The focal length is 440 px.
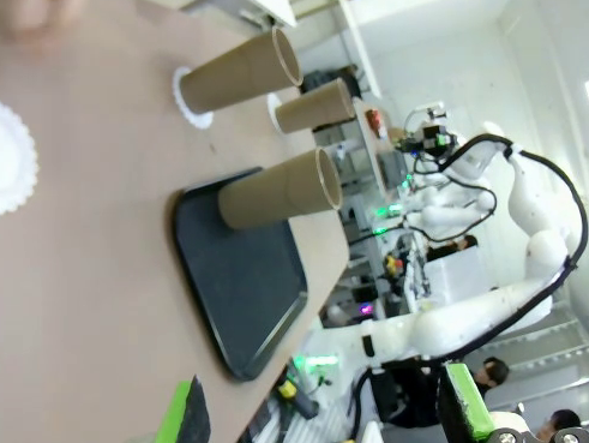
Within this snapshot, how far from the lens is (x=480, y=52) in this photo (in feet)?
14.155

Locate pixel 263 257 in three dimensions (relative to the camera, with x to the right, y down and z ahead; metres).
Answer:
(-0.050, 0.058, 0.703)

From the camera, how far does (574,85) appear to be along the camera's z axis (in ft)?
10.558

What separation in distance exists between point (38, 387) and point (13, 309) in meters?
0.063

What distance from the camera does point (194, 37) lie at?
678mm

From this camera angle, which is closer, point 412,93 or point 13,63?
point 13,63

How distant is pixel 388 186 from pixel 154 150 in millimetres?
1998

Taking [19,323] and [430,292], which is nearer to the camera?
[19,323]

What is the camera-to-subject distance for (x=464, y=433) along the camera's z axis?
0.098 m

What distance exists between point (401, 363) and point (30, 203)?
0.932 m

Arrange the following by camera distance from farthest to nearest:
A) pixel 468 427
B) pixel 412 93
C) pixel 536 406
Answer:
pixel 412 93
pixel 536 406
pixel 468 427

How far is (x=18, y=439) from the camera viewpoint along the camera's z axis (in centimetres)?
24.6

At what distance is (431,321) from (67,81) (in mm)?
883

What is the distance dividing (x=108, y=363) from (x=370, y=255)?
7.030 ft

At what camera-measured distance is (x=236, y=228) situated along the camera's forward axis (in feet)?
2.118

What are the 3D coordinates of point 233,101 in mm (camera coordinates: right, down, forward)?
(-86, -169, 597)

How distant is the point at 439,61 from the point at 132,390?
4.879m

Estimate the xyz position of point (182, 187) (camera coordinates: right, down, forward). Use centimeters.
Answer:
(-14.2, -4.3, 54.4)

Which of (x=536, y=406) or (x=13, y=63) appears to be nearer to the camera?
(x=13, y=63)

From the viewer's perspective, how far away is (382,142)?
2488mm

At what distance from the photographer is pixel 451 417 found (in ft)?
0.364

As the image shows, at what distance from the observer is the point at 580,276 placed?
13.642 ft

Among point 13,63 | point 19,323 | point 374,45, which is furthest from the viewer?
point 374,45
